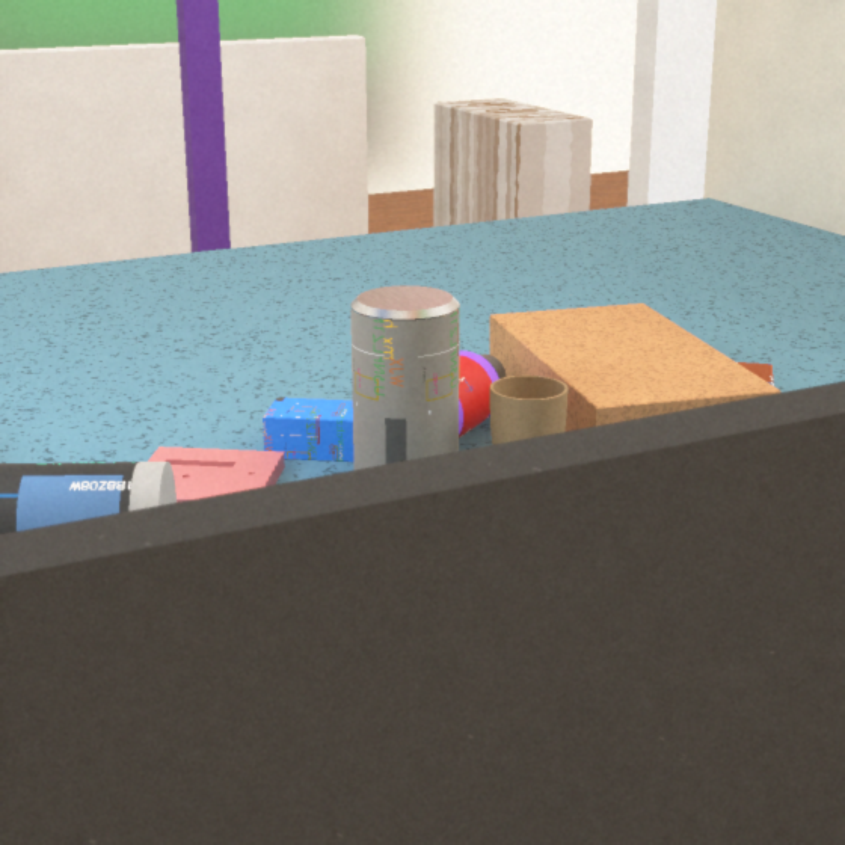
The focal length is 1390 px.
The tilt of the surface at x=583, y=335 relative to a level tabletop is 0°.
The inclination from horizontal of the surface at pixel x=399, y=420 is 90°.
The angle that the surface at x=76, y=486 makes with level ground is 29°.
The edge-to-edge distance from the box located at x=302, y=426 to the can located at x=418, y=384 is 13mm.
